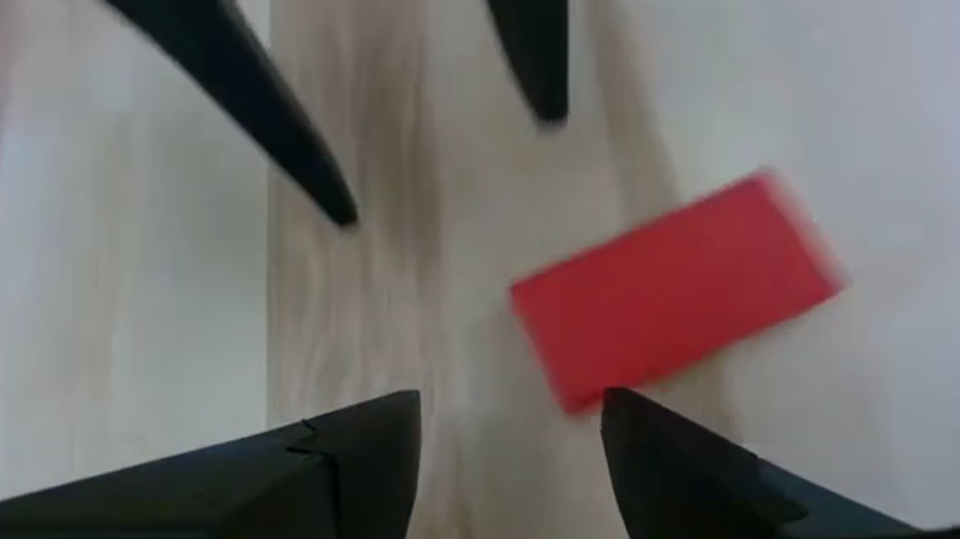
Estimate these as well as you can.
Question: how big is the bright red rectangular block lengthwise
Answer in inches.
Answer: 2.4 inches.

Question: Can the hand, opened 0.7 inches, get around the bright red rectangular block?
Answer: Nope.

